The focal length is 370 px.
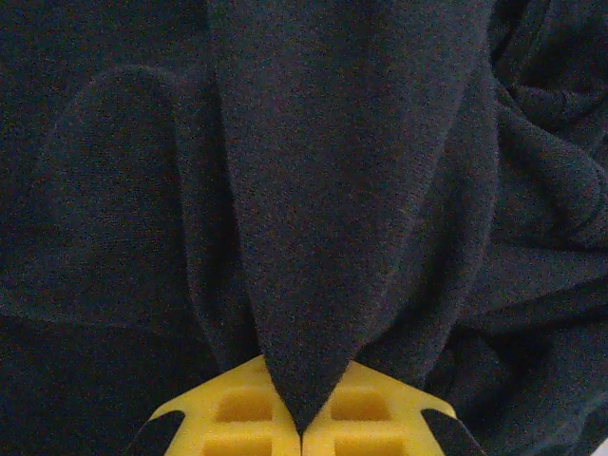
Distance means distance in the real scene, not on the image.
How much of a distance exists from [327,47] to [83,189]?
7.3 cm

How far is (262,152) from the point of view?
0.07m

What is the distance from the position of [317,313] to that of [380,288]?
12 mm

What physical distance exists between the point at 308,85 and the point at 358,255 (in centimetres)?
3.3

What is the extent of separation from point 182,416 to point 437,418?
0.04 metres

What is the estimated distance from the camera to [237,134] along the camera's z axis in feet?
0.23

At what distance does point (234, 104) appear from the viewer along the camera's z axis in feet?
0.23

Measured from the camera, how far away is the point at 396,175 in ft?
0.21

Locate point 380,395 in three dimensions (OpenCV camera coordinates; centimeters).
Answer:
(1.5, 3.1, 6.9)

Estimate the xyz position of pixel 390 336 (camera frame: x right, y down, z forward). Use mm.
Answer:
(22, 26, 89)

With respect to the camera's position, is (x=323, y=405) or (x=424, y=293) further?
(x=424, y=293)

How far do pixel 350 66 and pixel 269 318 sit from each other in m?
0.05

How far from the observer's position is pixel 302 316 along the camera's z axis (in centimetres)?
6.8

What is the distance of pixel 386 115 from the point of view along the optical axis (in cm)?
6.6

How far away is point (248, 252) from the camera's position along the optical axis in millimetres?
68

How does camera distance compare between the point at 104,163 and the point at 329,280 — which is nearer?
the point at 329,280

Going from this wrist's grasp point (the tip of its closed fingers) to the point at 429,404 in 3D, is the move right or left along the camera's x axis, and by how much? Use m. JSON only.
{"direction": "right", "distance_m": 0.022}

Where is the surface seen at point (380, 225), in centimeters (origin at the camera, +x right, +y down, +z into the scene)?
(1.4, -0.1, 6.6)

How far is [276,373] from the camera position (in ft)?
0.22

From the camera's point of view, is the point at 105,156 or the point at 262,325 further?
the point at 105,156

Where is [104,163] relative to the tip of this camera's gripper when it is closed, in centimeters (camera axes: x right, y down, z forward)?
(-5.2, -5.3, 0.6)

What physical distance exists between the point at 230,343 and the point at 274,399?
25mm

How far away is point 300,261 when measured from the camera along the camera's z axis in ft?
0.22

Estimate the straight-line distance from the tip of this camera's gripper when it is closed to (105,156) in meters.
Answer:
0.07
